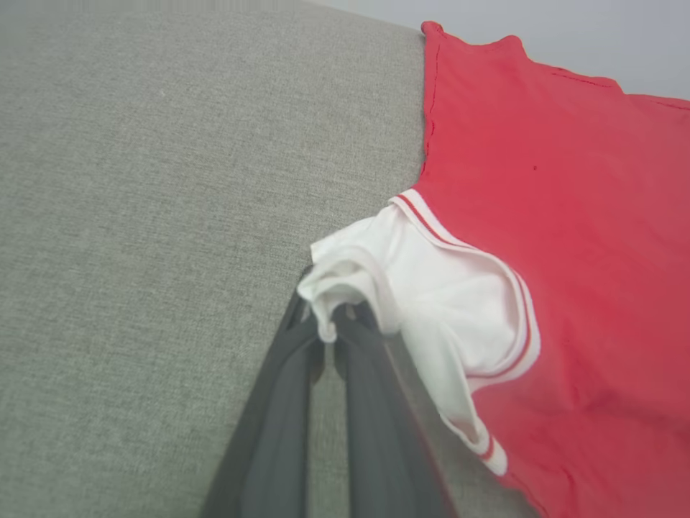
Camera-to-spot at pixel <134, 110> range? Round it. Reply in plain English.
=> I'd estimate 21 cm.
How far off is the spot at pixel <177, 163> from the spot at pixel <540, 158>? Round it. Reply in plain English.
=> Roughly 25 cm in a straight line.
Can you tell how far the spot at pixel <642, 71> is from the camera? Round it. Reply in plain English.
=> It's about 47 cm away.
Does the spot at pixel <177, 163> appear closer to the camera than the spot at pixel <421, 270> in this picture?
=> No
Let me know whether the spot at pixel <508, 153> is farther from the camera than 44 cm.
=> No
what is distance of the spot at pixel <241, 276> to the camera
Round it. Reply in plain English.
=> Looks like 17 cm.
How far into the scene is the spot at pixel <540, 158>, counting from the camera? Round it. Reply in plain English.
=> Roughly 26 cm.
Find the real distance, not the image one, between the spot at pixel <642, 71> and the spot at pixel <134, 110>. Round it. Reply in plain English.
=> About 63 cm.
